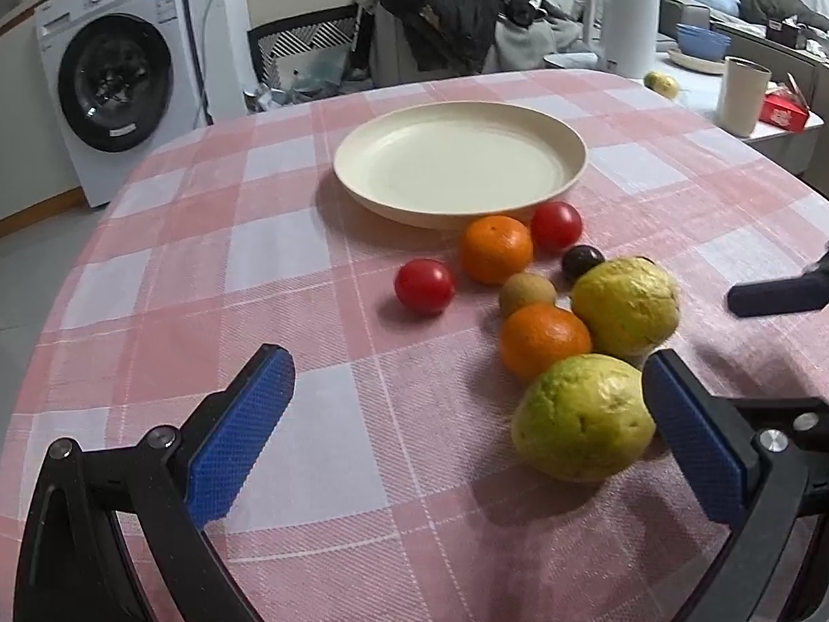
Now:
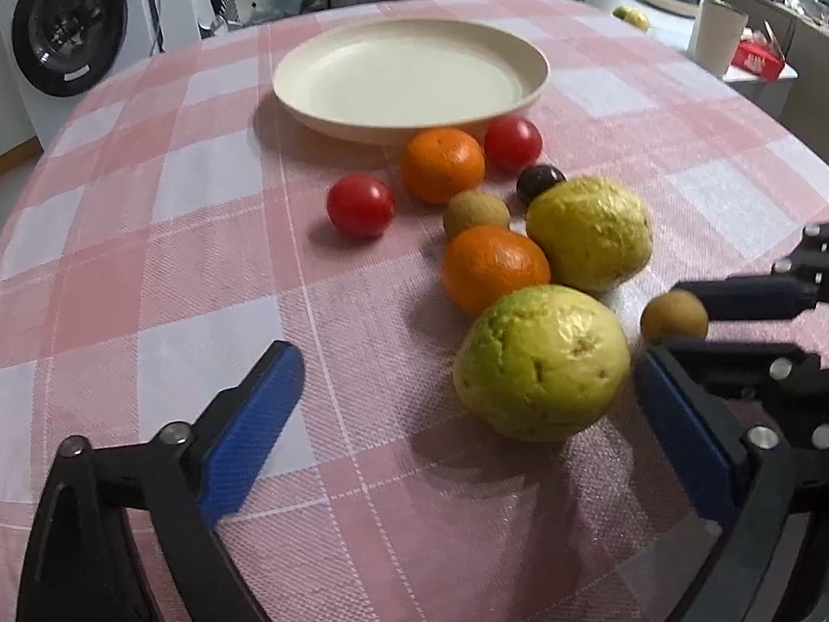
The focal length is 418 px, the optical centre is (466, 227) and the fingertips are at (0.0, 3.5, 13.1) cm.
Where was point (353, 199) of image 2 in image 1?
[418, 280]
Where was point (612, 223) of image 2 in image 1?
[643, 299]
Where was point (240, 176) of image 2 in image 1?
[308, 253]
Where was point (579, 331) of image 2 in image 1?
[615, 390]
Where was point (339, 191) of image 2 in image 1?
[406, 273]
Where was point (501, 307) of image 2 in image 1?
[551, 373]
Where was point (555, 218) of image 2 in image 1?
[595, 296]
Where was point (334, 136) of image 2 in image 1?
[395, 220]
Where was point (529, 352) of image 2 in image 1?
[575, 409]
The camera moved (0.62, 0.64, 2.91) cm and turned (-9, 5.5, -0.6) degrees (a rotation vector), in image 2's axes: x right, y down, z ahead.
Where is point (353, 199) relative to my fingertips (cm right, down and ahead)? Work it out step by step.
In image 1: (418, 280)
Lens distortion: too large to triangulate
Depth by eye ≈ 18.1 cm
Right of the camera = (x - centre x) · depth / focal length = (353 - 466) · 18.1 / 418 = -4.9 cm
Down from the camera = (y - centre y) · depth / focal length = (199 - 227) · 18.1 / 418 = -1.2 cm
Offset = (right, down, depth) - fingertips = (-4.9, -1.2, 18.1) - (0.0, 3.5, 13.1) = (-4.9, -4.7, 5.0) cm
Between the fingers? no
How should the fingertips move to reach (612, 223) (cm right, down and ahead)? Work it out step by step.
In image 1: (643, 299)
Lens distortion: too large to triangulate
Depth by eye ≈ 15.0 cm
Right of the camera ≈ 5.5 cm
Down from the camera ≈ -0.1 cm
Offset = (right, down, depth) - fingertips = (5.5, -0.1, 15.0) - (0.0, 3.5, 13.1) = (5.5, -3.6, 1.9) cm
Between the fingers? no
